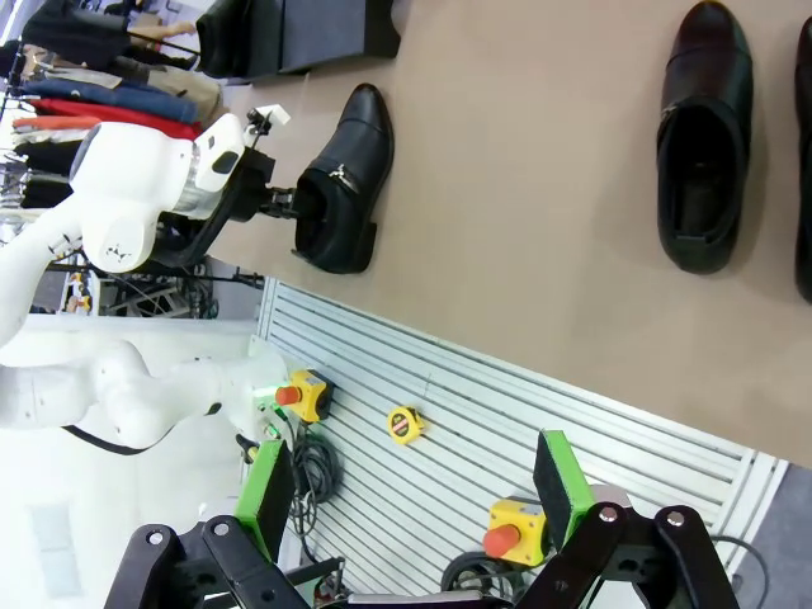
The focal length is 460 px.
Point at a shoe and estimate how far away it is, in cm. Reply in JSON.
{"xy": [339, 187], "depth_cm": 56.5}
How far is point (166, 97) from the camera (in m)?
1.544
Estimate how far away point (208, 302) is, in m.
2.962
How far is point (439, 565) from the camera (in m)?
0.708
